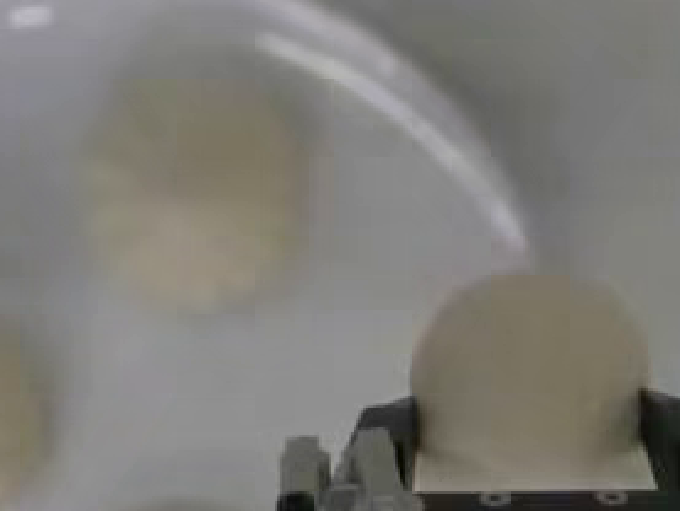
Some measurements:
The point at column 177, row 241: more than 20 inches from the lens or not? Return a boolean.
False
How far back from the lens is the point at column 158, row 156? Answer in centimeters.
Estimated at 32.1 centimeters.
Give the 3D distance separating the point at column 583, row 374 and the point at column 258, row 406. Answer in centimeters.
Estimated: 14.9 centimeters.
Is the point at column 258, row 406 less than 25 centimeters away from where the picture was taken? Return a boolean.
False
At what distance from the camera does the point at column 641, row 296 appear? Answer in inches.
About 14.3 inches from the camera.
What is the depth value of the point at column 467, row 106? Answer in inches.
About 13.7 inches from the camera.
